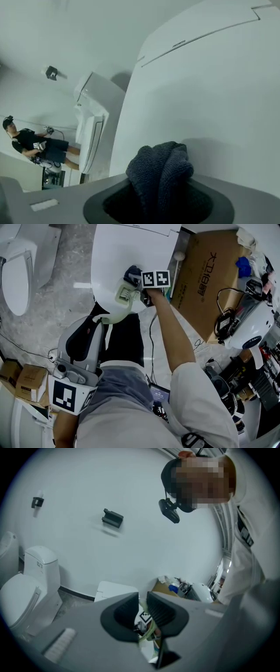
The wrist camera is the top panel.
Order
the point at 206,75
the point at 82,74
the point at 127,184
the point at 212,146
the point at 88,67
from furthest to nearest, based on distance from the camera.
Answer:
the point at 82,74
the point at 88,67
the point at 206,75
the point at 212,146
the point at 127,184

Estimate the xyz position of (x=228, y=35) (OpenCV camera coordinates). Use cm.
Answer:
(13.5, -13.1, 11.2)

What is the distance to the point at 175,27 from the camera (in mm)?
245

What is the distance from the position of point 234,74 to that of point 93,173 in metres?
0.943

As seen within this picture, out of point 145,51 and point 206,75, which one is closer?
point 206,75

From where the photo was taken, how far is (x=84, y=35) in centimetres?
57.9

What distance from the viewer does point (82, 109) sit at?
1.508m

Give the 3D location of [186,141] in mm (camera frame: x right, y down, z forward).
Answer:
(60, 38, 122)

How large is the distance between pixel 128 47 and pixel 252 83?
678 mm

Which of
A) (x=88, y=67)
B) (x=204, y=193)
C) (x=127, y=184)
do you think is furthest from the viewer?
(x=88, y=67)

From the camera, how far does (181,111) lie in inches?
5.71

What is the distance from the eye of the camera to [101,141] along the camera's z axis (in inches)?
27.41

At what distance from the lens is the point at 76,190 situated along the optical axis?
0.195 ft

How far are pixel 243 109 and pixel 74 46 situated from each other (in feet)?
3.309

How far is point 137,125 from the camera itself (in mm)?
224

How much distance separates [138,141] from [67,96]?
2222mm

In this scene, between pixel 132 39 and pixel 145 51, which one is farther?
pixel 132 39

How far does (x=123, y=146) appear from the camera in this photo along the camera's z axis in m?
0.243

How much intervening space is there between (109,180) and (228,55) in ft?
0.677

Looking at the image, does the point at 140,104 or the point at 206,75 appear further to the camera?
the point at 140,104

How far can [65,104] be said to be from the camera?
1.887 m

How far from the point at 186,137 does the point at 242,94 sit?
0.284 feet

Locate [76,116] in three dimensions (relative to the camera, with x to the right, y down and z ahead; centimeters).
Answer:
(-111.8, 5.8, 173.6)
